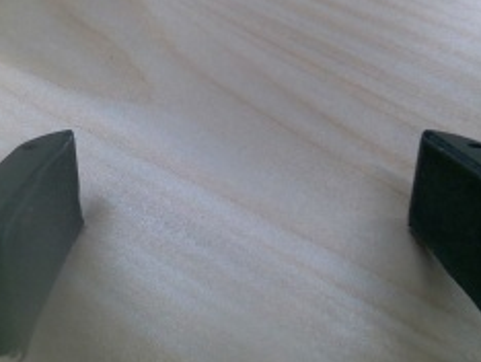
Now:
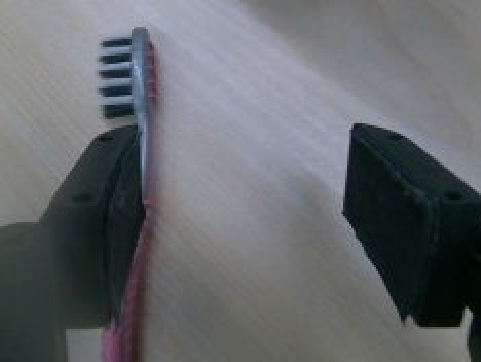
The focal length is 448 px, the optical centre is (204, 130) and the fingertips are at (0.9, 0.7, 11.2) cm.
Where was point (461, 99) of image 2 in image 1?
[140, 56]
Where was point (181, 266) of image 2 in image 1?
out of view
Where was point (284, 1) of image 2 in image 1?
out of view
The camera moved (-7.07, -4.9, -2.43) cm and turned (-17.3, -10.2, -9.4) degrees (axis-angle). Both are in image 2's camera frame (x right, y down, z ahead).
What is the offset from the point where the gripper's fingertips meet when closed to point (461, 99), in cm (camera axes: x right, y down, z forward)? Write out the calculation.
Match in image 1: (140, 56)
Lens distortion: small
Without the rotation = (140, 56) rotated by (17.3, 10.2, 9.4) degrees = (244, -98)
Parallax in x = 244 - 461 = -217 px
Pixels from centre = 244 - 204 = 40 px
Depth = (focal length · move right - pixels from centre · move ahead) / parallax = (448 · (-7.07) - 40 · (-2.43)) / (-217) = (-3167.36 - (-97.2)) / (-217) = -3070.16 / (-217) = 14.1 cm
Right of the camera = (x - centre x) · depth / focal length = (461 - 204) · 14.1 / 448 = 8.1 cm
Down from the camera = (y - centre y) · depth / focal length = (99 - 130) · 14.1 / 448 = -1.0 cm
Offset = (right, down, depth) - fingertips = (8.1, -1.0, 14.1) - (0.9, 0.7, 11.2) = (7.2, -1.7, 2.9) cm
Is that point where the fingertips would close? no
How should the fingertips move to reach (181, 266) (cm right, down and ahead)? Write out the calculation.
Match in image 1: out of view, so can't triangulate
Depth ≈ 13.9 cm
Right of the camera = (x - centre x) · depth / focal length = (181 - 204) · 13.9 / 448 = -0.7 cm
Down from the camera = (y - centre y) · depth / focal length = (266 - 130) · 13.9 / 448 = 4.2 cm
Offset = (right, down, depth) - fingertips = (-0.7, 4.2, 13.9) - (0.9, 0.7, 11.2) = (-1.6, 3.5, 2.7) cm
Is that point where the fingertips would close? no
